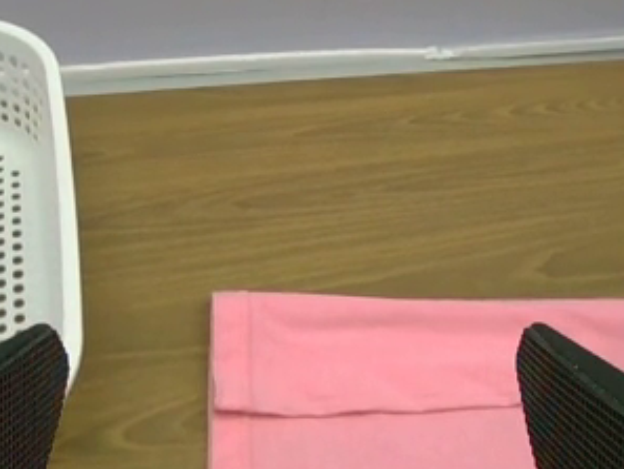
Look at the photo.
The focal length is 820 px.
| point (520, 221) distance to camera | 23.9 inches |
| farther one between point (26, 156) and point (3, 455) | point (26, 156) |
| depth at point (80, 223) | 22.2 inches |
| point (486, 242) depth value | 23.2 inches |
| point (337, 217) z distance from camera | 23.3 inches |
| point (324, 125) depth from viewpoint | 26.1 inches |
